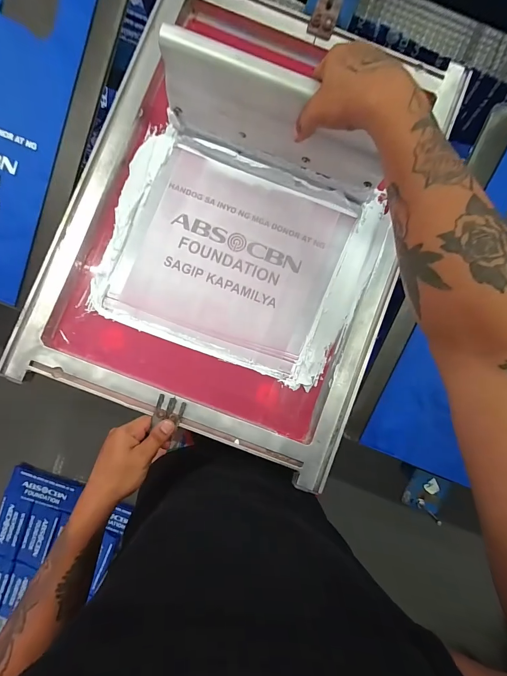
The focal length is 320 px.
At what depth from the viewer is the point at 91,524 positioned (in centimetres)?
34.3

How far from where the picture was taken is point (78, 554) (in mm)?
327

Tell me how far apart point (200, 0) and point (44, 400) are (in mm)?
1929

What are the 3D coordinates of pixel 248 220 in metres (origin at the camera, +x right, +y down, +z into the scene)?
(-0.010, -0.177, 0.503)

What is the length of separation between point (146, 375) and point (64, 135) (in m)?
0.433

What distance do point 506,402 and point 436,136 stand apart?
22.3 cm

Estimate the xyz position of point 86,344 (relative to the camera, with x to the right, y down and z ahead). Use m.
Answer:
(-0.249, 0.012, 0.457)

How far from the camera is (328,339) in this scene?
490 millimetres

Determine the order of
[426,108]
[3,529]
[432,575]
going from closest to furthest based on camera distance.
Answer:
[426,108]
[432,575]
[3,529]

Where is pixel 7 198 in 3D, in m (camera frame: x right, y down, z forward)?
(-0.429, -0.240, 0.550)

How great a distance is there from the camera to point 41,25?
1.746ft

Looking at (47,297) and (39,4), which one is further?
(39,4)

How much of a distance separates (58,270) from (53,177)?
21.7 centimetres

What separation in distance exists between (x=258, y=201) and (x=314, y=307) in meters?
0.182

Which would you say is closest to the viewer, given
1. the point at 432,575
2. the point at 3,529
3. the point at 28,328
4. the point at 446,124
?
the point at 28,328

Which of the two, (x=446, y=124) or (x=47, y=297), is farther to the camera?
(x=446, y=124)

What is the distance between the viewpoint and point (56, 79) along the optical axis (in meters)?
0.537

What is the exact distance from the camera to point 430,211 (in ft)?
0.942

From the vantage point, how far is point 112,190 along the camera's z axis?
1.570 ft

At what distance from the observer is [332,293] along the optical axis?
49.9 cm

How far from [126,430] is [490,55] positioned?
5.435ft

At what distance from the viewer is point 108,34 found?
541 mm

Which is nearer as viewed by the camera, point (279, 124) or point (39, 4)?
point (279, 124)
